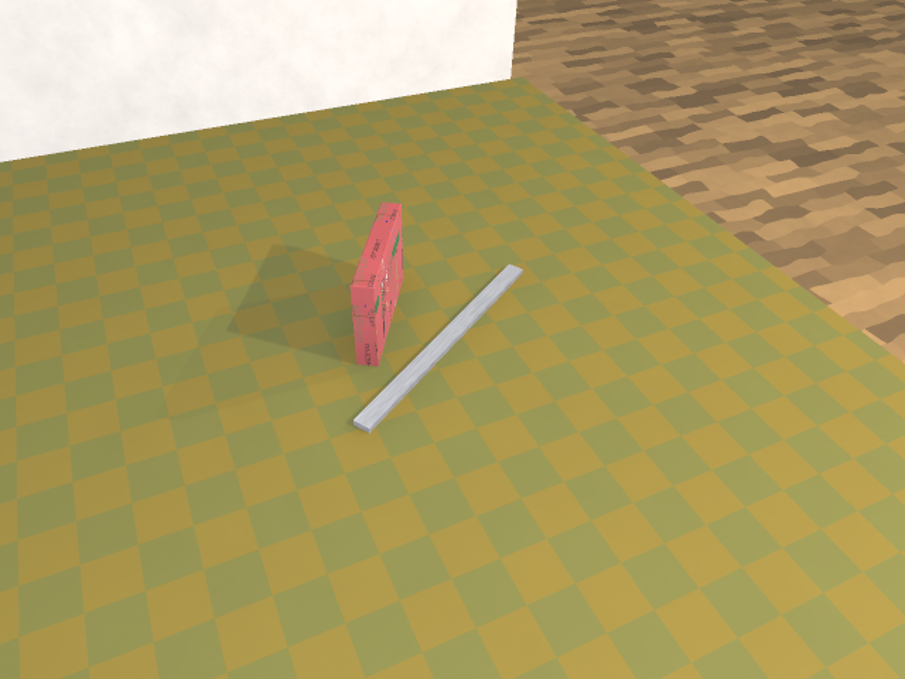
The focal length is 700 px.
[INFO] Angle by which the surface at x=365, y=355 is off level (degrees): 90
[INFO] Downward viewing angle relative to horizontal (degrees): 42
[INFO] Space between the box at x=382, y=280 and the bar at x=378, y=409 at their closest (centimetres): 2.1
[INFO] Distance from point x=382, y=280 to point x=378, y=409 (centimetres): 9.7
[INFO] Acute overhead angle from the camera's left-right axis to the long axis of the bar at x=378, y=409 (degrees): 58
